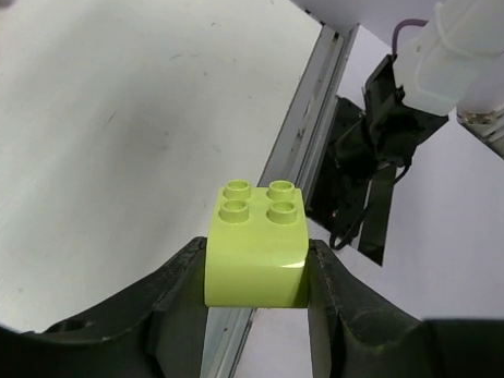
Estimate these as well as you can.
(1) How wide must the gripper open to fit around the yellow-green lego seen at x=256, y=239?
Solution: Looks like 3.1 cm.
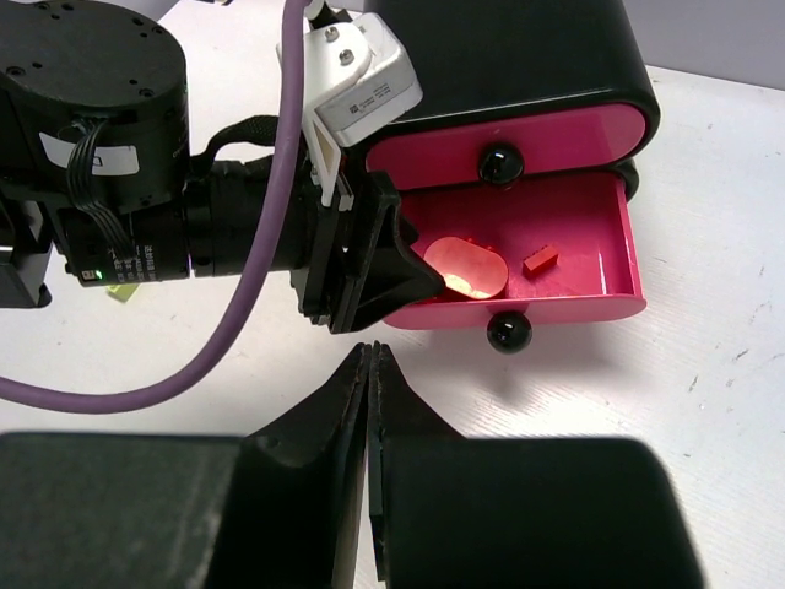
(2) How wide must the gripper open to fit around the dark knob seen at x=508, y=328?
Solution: Looks like 2.9 cm.
